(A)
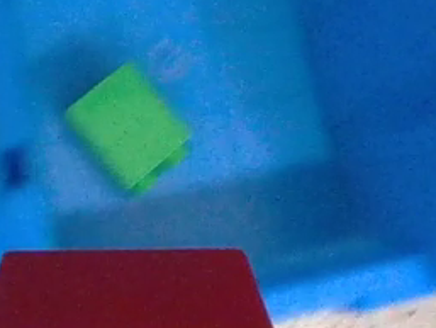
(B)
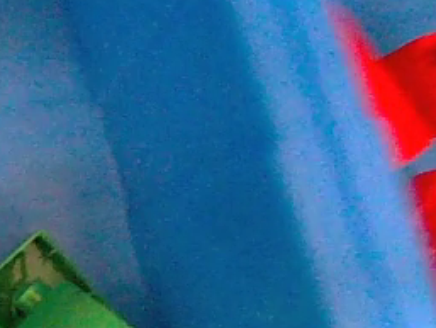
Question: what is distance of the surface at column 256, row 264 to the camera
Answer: Approx. 141 millimetres.

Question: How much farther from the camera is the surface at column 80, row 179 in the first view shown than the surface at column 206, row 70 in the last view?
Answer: 131 millimetres.

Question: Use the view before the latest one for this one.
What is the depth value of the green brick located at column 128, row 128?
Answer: Approx. 249 millimetres.

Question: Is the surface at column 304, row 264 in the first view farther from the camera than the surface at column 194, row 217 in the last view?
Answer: Yep.

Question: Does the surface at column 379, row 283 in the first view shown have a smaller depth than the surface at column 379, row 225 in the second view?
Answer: Nope.

